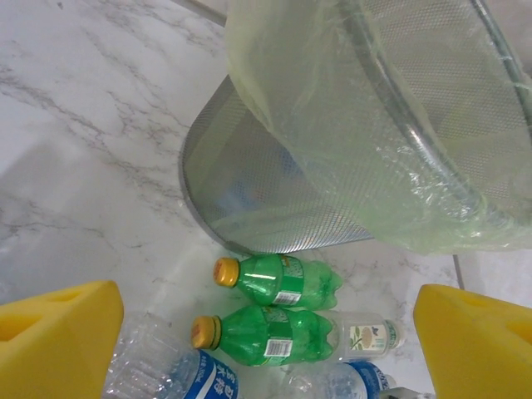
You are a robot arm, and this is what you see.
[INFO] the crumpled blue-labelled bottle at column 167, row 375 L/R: left
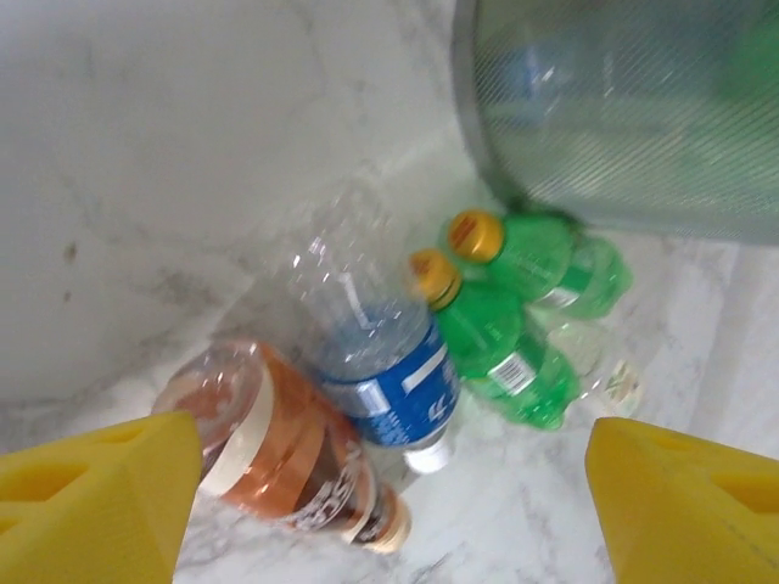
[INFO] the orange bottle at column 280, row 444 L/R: left
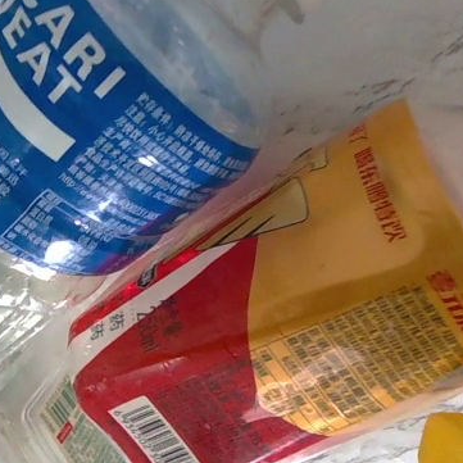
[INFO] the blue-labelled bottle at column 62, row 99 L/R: left
